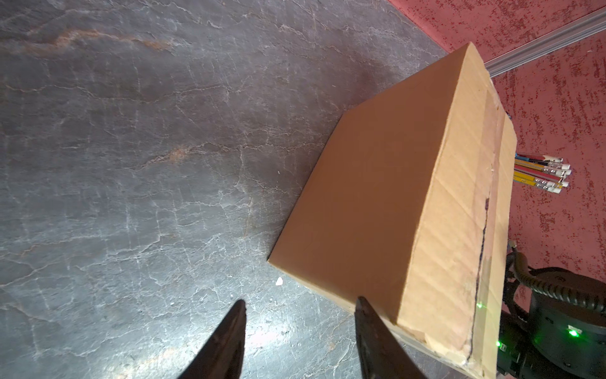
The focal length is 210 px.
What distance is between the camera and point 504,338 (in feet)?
0.77

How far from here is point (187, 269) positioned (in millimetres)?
203

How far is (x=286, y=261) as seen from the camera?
0.696 feet

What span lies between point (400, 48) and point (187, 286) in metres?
0.52

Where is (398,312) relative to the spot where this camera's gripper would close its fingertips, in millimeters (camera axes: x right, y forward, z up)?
(50, 12, -7)

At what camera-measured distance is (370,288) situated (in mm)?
125

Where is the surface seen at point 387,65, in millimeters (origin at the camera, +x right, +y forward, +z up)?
(162, 400, 215)

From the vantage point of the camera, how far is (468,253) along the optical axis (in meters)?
0.14

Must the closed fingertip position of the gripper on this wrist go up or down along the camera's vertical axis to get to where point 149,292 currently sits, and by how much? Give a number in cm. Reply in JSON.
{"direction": "down", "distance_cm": 3.4}

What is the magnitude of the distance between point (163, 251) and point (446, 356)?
0.733 feet

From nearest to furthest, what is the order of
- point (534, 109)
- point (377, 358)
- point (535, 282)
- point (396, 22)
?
point (377, 358), point (535, 282), point (396, 22), point (534, 109)

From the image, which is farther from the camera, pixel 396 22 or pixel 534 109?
pixel 534 109

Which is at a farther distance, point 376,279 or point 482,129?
point 482,129

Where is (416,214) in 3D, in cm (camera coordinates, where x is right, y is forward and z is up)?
(7.0, 12.8, -1.5)

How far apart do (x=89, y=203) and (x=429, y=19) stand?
2.219 ft

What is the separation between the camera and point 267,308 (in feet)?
0.79

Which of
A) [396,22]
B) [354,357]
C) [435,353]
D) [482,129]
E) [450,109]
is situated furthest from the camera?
[396,22]

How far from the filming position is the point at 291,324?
255mm

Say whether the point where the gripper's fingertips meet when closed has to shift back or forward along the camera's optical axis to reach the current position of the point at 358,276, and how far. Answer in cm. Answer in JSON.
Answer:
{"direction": "forward", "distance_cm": 4.3}

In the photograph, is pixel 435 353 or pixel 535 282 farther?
pixel 535 282

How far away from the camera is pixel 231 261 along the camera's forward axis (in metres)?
0.23

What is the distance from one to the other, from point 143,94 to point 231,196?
0.390ft

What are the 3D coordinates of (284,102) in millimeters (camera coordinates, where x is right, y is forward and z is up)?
(-20, 276, 103)

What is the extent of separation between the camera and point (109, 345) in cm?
17.1

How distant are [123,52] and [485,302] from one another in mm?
346

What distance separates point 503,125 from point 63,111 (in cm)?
39.2

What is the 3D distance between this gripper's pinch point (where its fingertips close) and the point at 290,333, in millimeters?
194
